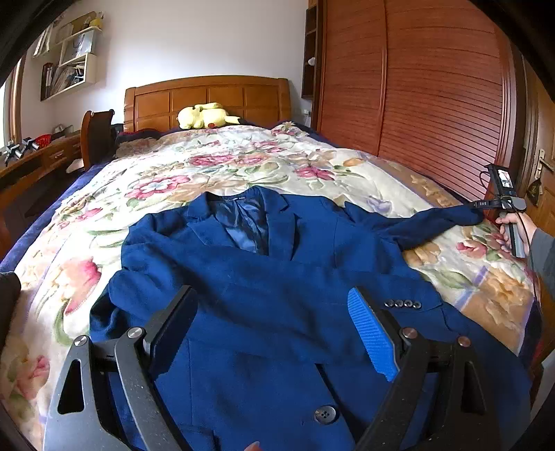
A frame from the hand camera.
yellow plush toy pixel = (205, 116)
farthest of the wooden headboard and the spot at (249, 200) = the wooden headboard
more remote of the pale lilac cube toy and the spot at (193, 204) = pale lilac cube toy not visible
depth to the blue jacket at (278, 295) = 23.9 cm
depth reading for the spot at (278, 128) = 146.0 cm
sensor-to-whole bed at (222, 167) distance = 73.0 cm
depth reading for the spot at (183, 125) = 125.6 cm
